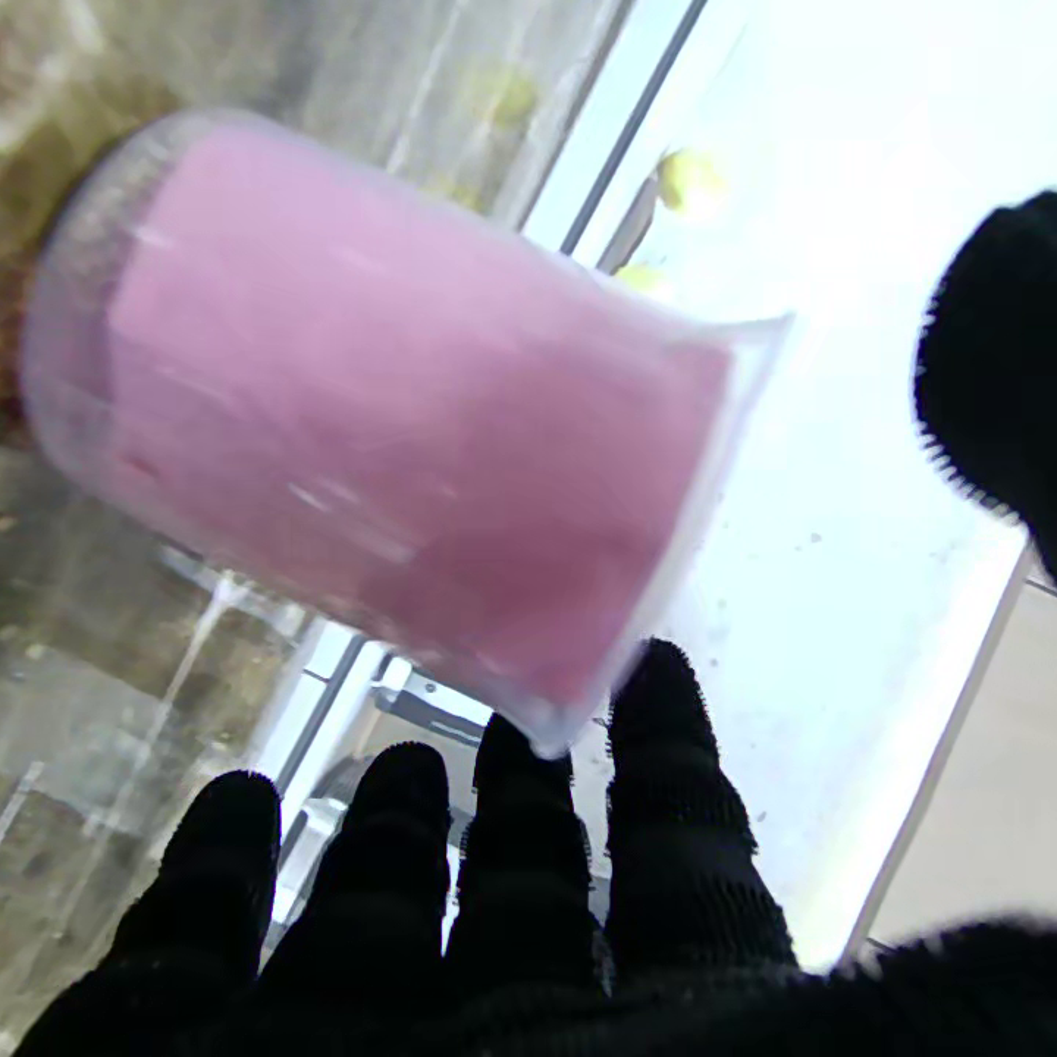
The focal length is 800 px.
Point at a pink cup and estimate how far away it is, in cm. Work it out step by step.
Location: (417, 423)
Edge pixels: (52, 243), (680, 562)
Size in the image = √((680 − 52)² + (562 − 243)²) = 704 px
True size ≈ 7.9 cm
Depth = focal length × true size ÷ size in the image = 800 × 7.9 ÷ 704 = 9.0 cm
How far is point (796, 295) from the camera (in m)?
0.505
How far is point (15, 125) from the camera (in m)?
0.083
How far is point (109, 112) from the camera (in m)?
0.095
